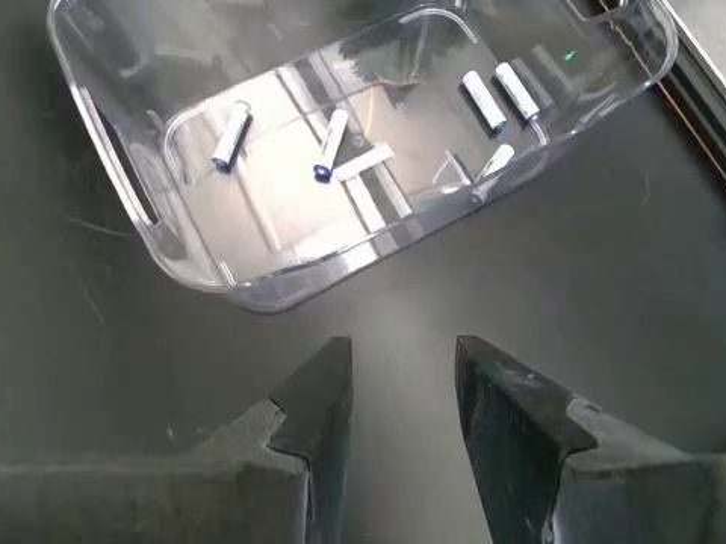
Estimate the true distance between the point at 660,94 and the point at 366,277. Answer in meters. 0.246
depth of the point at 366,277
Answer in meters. 0.296
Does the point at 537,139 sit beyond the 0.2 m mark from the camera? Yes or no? Yes.
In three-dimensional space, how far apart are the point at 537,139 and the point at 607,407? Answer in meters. 0.172
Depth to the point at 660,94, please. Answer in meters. 0.344
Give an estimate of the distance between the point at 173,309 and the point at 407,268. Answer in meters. 0.141
